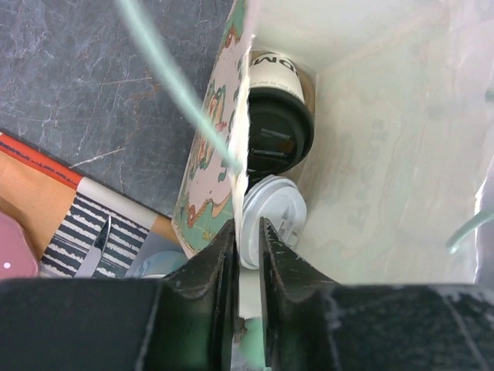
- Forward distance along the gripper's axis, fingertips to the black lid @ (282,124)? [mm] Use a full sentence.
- The forward distance from the fingertips along the approach axis to the black lid @ (282,124) is 123 millimetres.
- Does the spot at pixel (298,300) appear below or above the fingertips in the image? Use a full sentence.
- In the image, the spot at pixel (298,300) is below the fingertips.
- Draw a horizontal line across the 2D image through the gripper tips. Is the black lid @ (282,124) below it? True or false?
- False.
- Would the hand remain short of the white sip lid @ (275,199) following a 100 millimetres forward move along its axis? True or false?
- False
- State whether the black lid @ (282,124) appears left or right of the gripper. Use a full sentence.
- The side of the gripper that the black lid @ (282,124) is on is the right.
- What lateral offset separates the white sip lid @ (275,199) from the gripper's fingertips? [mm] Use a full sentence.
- To line the gripper up with the white sip lid @ (275,199), it needs to move 22 millimetres right.
